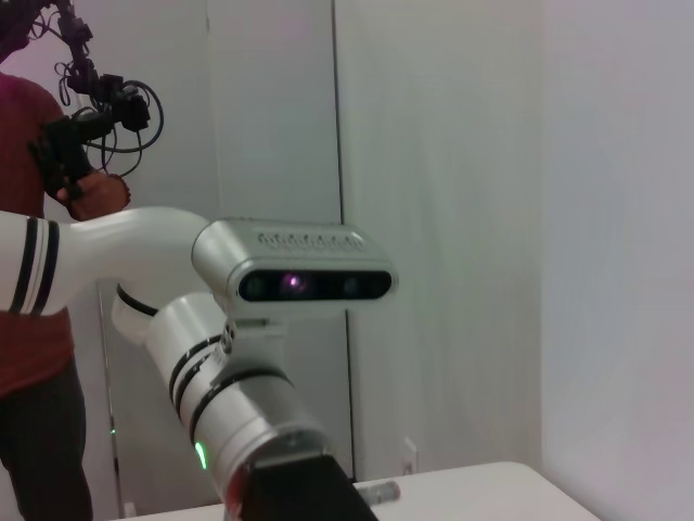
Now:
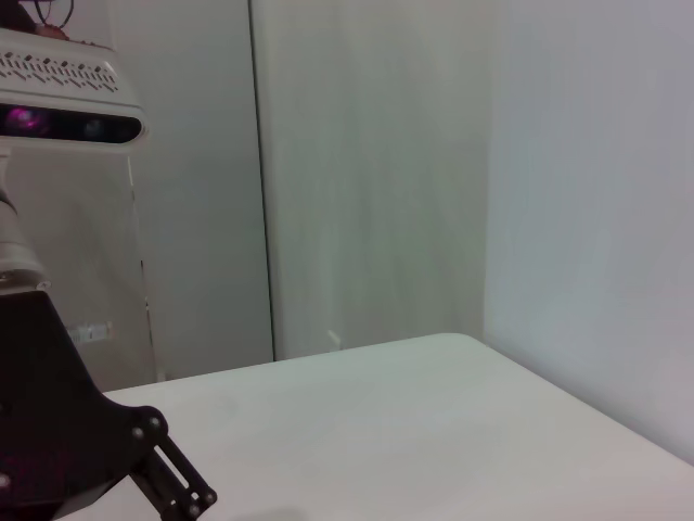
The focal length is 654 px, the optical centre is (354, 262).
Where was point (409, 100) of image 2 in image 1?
[479, 230]
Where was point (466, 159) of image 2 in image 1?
[531, 288]
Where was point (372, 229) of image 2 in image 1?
[446, 344]
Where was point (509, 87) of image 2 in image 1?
[557, 244]
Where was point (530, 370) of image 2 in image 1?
[584, 503]
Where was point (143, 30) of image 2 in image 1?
[247, 160]
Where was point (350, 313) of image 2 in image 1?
[426, 423]
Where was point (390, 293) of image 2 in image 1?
[463, 407]
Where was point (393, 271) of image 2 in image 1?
[465, 387]
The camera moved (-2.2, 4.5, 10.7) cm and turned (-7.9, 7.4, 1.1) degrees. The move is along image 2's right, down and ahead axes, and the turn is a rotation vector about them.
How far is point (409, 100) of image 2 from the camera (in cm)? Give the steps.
In image 1: (479, 230)
Lens distortion: small
Without the rotation = (479, 230) rotated by (7.9, -7.4, -1.1) degrees = (393, 138)
Parallax in y = 138 - 100 = 38 px
Pixels from centre = 138 - 262 = -124 px
Depth = (focal length × move down - pixels from centre × move ahead) / parallax = (654 × 4.5 - (-124) × 10.7) / 38 = (2943 - (-1326.8)) / 38 = 4269.8 / 38 = 112.4 cm
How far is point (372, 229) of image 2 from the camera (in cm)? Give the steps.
In image 1: (446, 344)
Lens distortion: small
Without the rotation = (446, 344) rotated by (7.9, -7.4, -1.1) degrees = (361, 252)
Parallax in y = 252 - 229 = 23 px
Pixels from centre = 252 - 262 = -10 px
Depth = (focal length × move down - pixels from centre × move ahead) / parallax = (654 × 4.5 - (-10) × 10.7) / 23 = (2943 - (-107)) / 23 = 3050 / 23 = 132.6 cm
